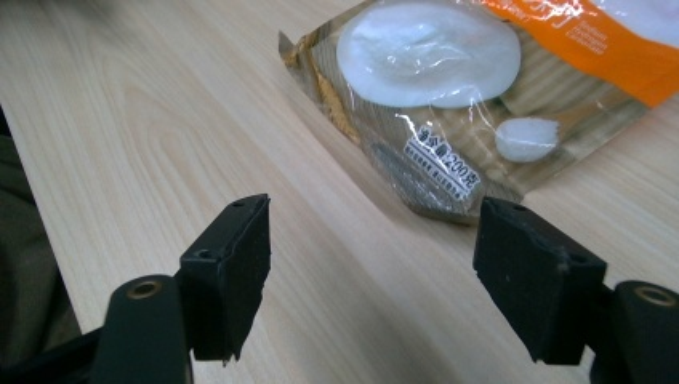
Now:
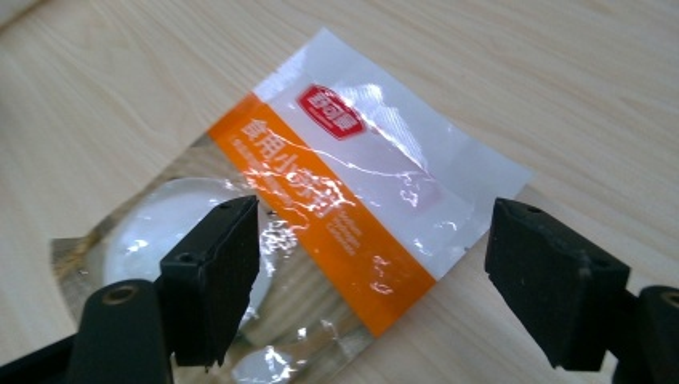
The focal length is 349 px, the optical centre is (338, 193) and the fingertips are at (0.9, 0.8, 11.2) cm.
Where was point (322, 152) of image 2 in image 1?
out of view
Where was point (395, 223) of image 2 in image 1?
[646, 27]
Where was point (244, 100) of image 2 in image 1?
out of view
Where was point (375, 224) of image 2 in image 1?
[622, 30]
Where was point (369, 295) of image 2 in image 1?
[634, 76]
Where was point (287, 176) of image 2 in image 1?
out of view
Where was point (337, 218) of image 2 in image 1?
[577, 27]
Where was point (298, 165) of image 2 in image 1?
out of view
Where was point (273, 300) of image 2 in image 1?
[523, 82]
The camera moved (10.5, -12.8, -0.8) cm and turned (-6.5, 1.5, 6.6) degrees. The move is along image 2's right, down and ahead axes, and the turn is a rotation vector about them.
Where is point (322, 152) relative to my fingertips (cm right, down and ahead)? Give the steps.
Same point in image 1: out of view, so can't triangulate
Estimated depth ≈ 18.5 cm
Right of the camera = (x - centre x) * depth / focal length = (322 - 338) * 18.5 / 349 = -0.8 cm
Down from the camera = (y - centre y) * depth / focal length = (152 - 193) * 18.5 / 349 = -2.2 cm
From the fingertips = (right, down, depth) - fingertips = (-0.8, -2.2, 18.5) - (0.9, 0.8, 11.2) = (-1.7, -3.0, 7.3) cm
Would the fingertips close on that exact spot? no
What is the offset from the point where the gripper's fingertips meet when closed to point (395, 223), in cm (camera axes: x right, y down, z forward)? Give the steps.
Same point in image 1: (646, 27)
Lens distortion: small
Without the rotation = (646, 27) rotated by (6.5, -1.5, -6.6) degrees = (626, -56)
Shift in y = -56 - 223 = -279 px
Pixels from centre = -56 - 193 = -249 px
Depth = (focal length * move down - pixels from centre * move ahead) / shift = (349 * (-12.8) - (-249) * (-0.8)) / (-279) = (-4467.2 - 199.2) / (-279) = -4666.4 / (-279) = 16.7 cm
Right of the camera = (x - centre x) * depth / focal length = (395 - 338) * 16.7 / 349 = 2.7 cm
Down from the camera = (y - centre y) * depth / focal length = (223 - 193) * 16.7 / 349 = 1.4 cm
From the fingertips = (right, down, depth) - fingertips = (2.7, 1.4, 16.7) - (0.9, 0.8, 11.2) = (1.8, 0.6, 5.5) cm
Would the fingertips close on that exact spot? no
